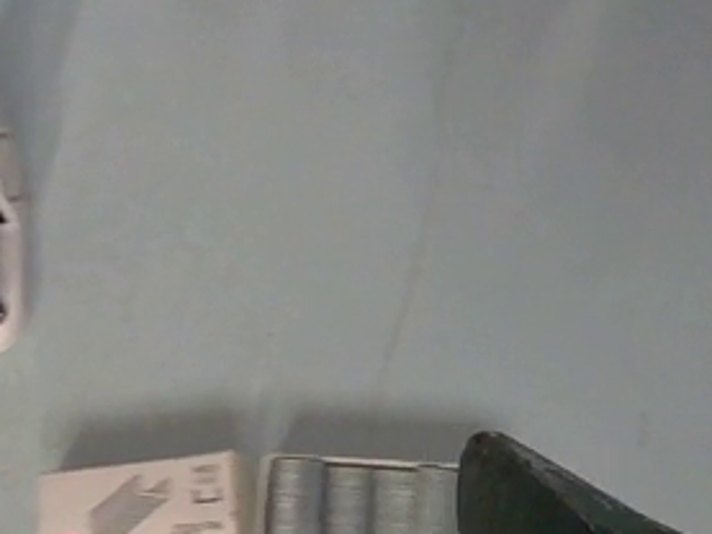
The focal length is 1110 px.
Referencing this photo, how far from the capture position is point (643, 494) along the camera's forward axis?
0.959 ft

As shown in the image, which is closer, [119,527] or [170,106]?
[119,527]

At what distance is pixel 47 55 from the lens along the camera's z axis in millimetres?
344

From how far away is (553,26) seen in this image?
0.33 meters

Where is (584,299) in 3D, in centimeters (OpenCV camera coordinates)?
(5.9, 0.9, 30.9)

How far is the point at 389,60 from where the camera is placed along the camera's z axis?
33.4 centimetres

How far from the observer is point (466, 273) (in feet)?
1.03

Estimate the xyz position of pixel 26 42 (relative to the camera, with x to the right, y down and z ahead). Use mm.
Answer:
(-106, -72, 346)

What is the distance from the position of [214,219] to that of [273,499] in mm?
85

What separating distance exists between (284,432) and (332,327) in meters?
0.03

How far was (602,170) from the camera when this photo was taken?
319mm

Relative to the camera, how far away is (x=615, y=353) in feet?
1.00

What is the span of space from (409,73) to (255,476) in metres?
0.12

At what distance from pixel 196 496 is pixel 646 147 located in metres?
0.15

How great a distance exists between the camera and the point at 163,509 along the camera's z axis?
0.28m

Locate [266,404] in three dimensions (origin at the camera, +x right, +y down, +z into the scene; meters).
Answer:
(-0.026, 0.038, 0.306)

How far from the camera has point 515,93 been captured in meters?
0.33

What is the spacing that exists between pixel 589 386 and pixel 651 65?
9.3cm

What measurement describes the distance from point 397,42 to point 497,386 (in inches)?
4.17
